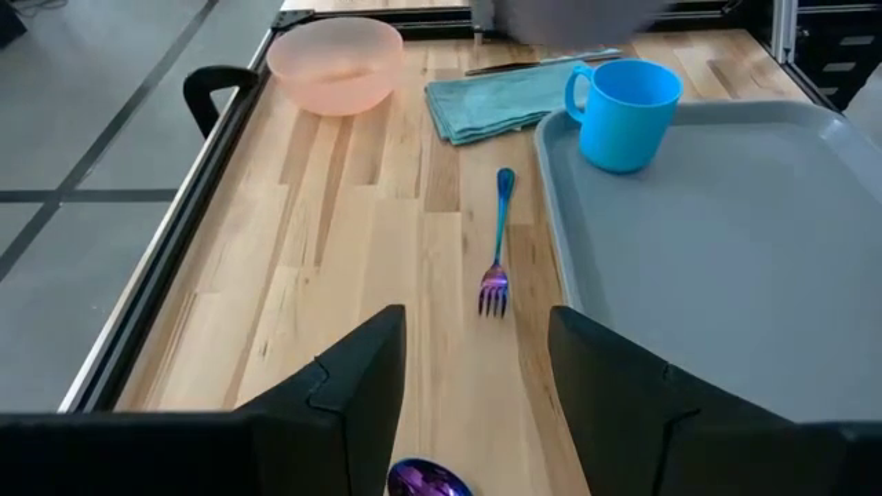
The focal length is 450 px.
Question: Reading the camera's view from left to right, is the gripper reached after the handle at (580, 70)?
Answer: no

Question: To move the handle closer to the middle of the picture, which way would it have to go, left or right?
Answer: left

Question: Reading the photo right to left like a line of Arabic text, do you come to the blue cup after or before the photo's centre?
Answer: before

Question: Should a hand pushing the blue cup toward the gripper rest on its left side, camera's view?
Answer: no

